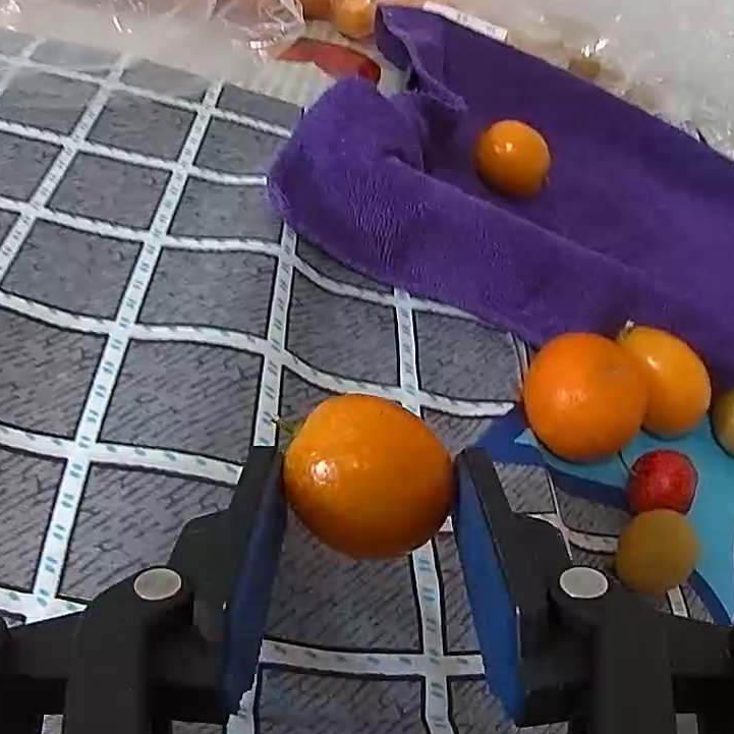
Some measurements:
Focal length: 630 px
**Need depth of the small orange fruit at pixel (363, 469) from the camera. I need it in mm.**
104 mm.

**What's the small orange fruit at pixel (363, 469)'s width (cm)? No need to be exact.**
3 cm.

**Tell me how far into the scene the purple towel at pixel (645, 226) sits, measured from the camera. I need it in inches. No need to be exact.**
12 in.

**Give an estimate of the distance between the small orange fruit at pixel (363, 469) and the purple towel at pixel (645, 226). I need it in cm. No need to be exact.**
26 cm.

